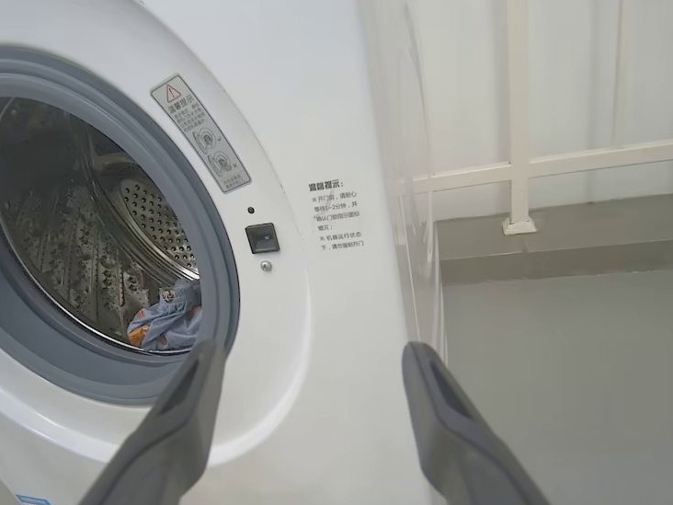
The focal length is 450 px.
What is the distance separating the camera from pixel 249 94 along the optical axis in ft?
0.908

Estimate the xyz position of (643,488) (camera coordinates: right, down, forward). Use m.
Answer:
(0.401, 0.307, 0.572)

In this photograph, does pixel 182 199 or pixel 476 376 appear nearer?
pixel 182 199

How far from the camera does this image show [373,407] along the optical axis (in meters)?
0.356

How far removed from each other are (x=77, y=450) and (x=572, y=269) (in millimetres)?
1059

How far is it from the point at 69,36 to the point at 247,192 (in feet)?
0.503

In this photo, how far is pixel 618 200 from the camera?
124.6cm

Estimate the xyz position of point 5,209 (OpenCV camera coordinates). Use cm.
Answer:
(-38.4, -5.2, 50.0)

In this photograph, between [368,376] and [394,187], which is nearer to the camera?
[394,187]

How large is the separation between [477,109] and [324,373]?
0.979 meters

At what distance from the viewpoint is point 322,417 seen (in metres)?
0.371

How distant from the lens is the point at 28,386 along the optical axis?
475mm

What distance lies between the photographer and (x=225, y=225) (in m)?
0.340

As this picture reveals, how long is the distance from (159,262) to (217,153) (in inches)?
22.41

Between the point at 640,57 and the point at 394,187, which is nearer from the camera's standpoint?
the point at 394,187

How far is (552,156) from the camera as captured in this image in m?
1.161

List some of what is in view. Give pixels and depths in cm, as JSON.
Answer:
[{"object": "white railing", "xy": [633, 148], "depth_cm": 110.9}]

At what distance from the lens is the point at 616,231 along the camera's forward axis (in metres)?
1.101
